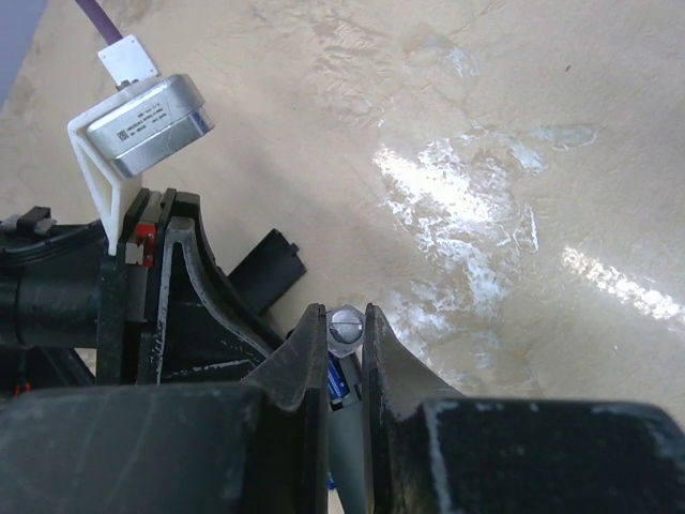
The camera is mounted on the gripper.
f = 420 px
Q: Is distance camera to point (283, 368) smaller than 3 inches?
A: no
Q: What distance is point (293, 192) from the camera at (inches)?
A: around 11.3 inches
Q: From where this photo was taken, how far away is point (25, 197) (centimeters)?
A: around 44.0 centimeters
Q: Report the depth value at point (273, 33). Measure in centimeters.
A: around 31.2 centimeters
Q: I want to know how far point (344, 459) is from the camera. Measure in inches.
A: around 9.3 inches
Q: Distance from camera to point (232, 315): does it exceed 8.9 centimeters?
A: yes
